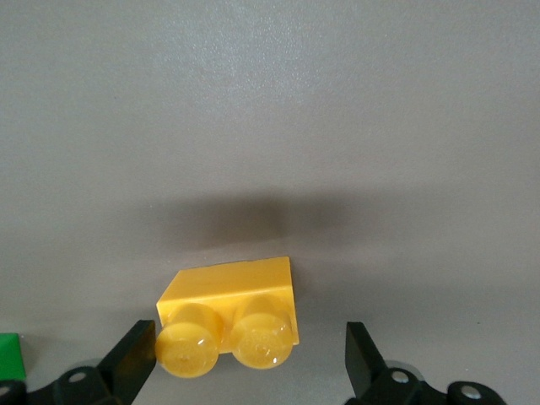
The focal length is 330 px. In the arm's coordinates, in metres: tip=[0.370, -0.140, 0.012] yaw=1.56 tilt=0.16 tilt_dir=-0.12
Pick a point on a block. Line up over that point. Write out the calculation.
Block: pixel (233, 308)
Spot straight below the gripper: (255, 306)
Error right in the image ≈ -0.006 m
Error up in the image ≈ 0.022 m
Image right, in the arm's axes = (cos(yaw), sin(yaw)) = (cos(1.56), sin(1.56)) = (0.011, 1.000)
Image up, in the arm's axes = (-sin(yaw), cos(yaw)) = (-1.000, 0.011)
Move = error right · image right + error up · image up = -0.006 · (0.011, 1.000) + 0.022 · (-1.000, 0.011) = (-0.022, -0.006) m
Goal = tip + move = (0.370, -0.140) + (-0.022, -0.006) = (0.348, -0.146) m
Length of the move = √((-0.022)² + (-0.006)²) = 0.023 m
Lined up before the move (within 0.02 m)? 0.023 ≥ 0.02, so no
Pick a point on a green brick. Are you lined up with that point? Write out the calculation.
Green brick: pixel (15, 369)
Spot straight below the gripper: (255, 306)
Error right in the image ≈ -0.140 m
Error up in the image ≈ -0.036 m
Image right, in the arm's axes = (cos(yaw), sin(yaw)) = (cos(1.56), sin(1.56)) = (0.011, 1.000)
Image up, in the arm's axes = (-sin(yaw), cos(yaw)) = (-1.000, 0.011)
Move = error right · image right + error up · image up = -0.140 · (0.011, 1.000) + (-0.036) · (-1.000, 0.011) = (0.034, -0.140) m
Goal = tip + move = (0.370, -0.140) + (0.034, -0.140) = (0.404, -0.280) m
Length of the move = √(0.034² + (-0.140)²) = 0.144 m
Lined up (within 0.02 m)? 0.144 ≥ 0.02, so no
